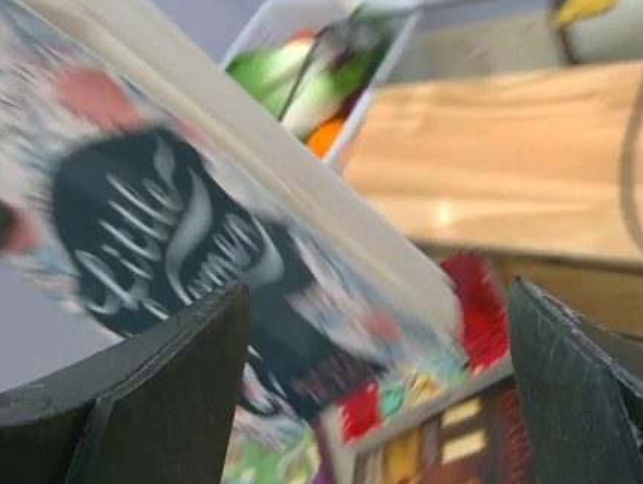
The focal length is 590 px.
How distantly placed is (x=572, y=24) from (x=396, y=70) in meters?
0.208

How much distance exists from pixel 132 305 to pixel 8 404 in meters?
0.196

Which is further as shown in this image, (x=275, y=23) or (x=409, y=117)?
(x=275, y=23)

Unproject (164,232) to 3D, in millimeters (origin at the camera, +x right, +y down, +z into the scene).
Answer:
(-60, -4, 235)

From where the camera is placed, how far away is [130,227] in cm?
23.9

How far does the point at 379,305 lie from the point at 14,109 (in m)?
0.150

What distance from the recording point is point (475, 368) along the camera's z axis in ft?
1.637

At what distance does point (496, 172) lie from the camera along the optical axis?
0.421 m

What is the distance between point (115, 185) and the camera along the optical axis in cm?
22.7

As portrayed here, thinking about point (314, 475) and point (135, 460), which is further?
point (314, 475)

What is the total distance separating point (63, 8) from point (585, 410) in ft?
0.601

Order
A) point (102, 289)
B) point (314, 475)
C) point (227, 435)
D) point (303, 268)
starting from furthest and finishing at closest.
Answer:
point (314, 475) > point (102, 289) > point (303, 268) > point (227, 435)

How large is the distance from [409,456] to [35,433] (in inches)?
19.79

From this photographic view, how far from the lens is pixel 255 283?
237mm

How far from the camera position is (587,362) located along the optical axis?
88 mm

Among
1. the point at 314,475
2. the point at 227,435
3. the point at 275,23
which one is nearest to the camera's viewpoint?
the point at 227,435

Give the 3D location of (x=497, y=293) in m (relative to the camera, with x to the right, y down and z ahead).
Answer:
(0.159, 0.047, 0.520)

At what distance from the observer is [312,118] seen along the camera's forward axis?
753 millimetres

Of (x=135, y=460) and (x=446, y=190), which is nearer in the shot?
(x=135, y=460)

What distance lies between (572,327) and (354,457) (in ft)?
1.655

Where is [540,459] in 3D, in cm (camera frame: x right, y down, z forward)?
(4.4, 4.3, 11.4)

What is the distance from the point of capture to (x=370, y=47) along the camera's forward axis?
0.721 m

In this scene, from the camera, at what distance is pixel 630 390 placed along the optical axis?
75 mm
